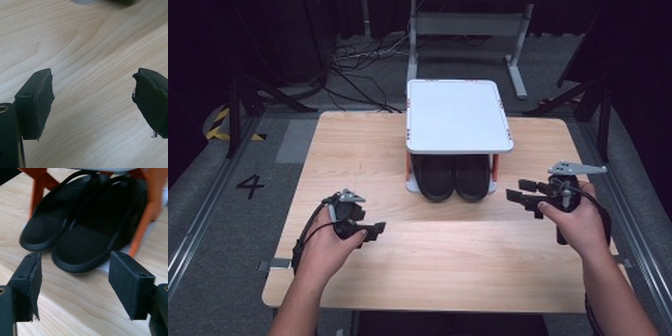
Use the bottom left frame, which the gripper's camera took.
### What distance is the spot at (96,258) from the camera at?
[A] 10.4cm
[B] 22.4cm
B

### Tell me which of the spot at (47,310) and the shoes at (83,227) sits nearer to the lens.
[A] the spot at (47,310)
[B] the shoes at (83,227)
A

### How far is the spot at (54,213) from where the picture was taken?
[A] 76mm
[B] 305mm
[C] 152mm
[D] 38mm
B

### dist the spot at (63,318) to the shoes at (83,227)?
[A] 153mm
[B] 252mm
A

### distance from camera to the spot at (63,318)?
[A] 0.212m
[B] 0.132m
A

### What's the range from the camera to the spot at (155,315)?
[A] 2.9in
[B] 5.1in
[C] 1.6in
A

